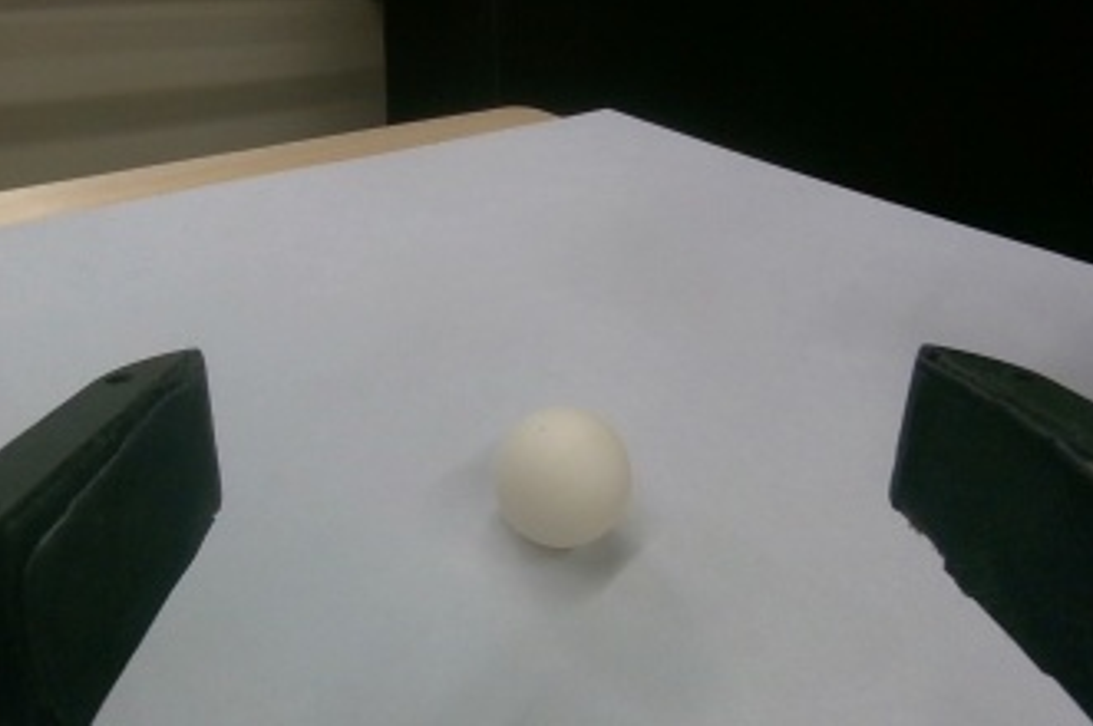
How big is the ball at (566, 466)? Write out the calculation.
Physical span ~ 3.9 cm
Edge pixels: (566, 407), (566, 549)
Span in the image = 549 - 407 = 142 px
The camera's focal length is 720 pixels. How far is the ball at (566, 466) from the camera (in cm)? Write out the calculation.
Distance from the camera = focal length * physical span / span in the image = 720 * 3.9 / 142 = 19.8 cm
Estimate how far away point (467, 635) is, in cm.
18.5
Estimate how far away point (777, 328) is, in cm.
33.6
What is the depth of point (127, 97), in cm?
141.8
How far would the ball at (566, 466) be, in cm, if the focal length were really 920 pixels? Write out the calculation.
Distance from the camera = focal length * physical span / span in the image = 920 * 3.9 / 142 = 25.3 cm
